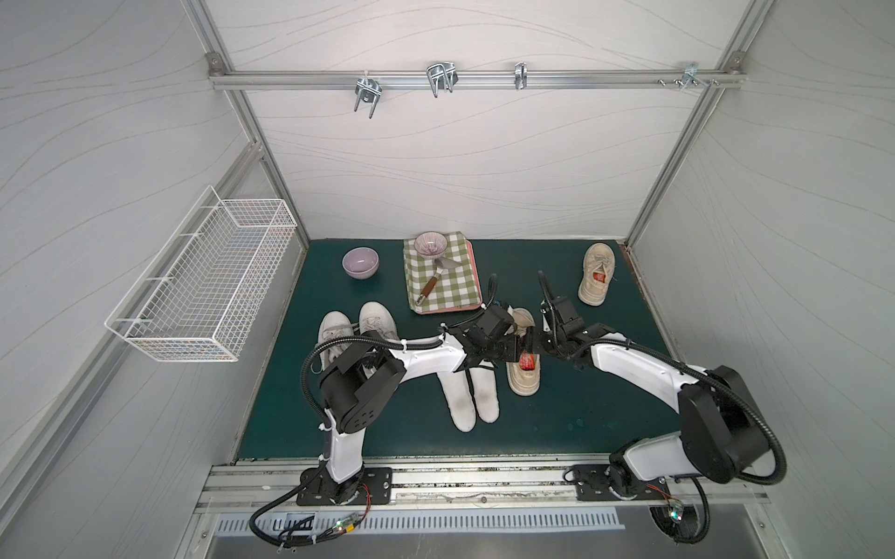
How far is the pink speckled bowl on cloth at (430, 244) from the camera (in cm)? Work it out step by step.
Real size ~ 11.9 cm
Opposite edges: (412, 244), (447, 244)
Size in pixels = 447 - 412 = 35 px
Focal length ~ 340 px
Distance from the camera = focal length * real size / size in pixels = 340 * 11.9 / 35 = 115.6 cm
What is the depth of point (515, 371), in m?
0.867
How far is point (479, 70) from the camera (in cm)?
82.2
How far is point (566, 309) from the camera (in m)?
0.712
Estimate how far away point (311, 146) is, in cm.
97.3
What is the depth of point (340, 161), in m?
1.016
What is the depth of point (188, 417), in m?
0.708
